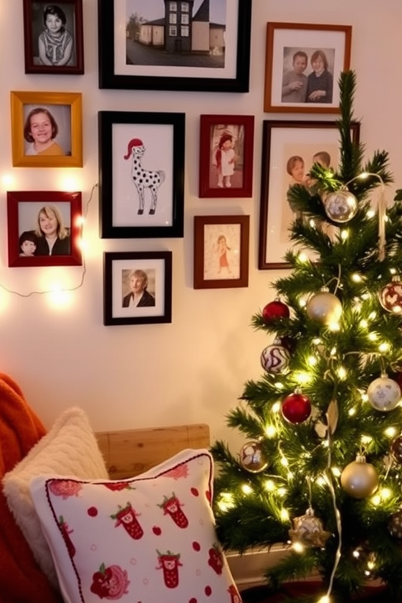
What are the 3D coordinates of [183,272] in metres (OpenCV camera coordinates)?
(-0.05, -0.09, 2.49)

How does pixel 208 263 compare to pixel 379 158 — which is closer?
pixel 379 158

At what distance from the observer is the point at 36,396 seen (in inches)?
95.0

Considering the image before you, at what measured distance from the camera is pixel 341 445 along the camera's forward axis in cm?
217

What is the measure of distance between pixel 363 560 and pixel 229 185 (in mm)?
1111

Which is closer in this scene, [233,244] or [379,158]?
[379,158]

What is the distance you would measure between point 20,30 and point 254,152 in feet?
2.47

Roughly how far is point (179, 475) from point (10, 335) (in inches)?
25.7

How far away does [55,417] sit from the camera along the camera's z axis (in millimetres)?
2436

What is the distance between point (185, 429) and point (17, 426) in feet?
1.84

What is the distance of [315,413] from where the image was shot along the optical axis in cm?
229

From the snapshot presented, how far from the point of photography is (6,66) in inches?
87.3

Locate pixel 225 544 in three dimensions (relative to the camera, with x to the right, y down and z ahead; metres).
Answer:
(0.06, 0.61, 2.11)

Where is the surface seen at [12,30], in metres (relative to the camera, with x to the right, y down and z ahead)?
(-0.50, -0.72, 2.21)

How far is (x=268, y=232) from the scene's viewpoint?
253cm

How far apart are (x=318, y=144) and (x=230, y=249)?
413 millimetres

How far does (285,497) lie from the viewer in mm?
2242

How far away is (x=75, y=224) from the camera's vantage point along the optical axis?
2.34 meters

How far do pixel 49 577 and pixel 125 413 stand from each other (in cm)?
64

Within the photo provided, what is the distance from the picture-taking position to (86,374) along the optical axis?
2448 millimetres
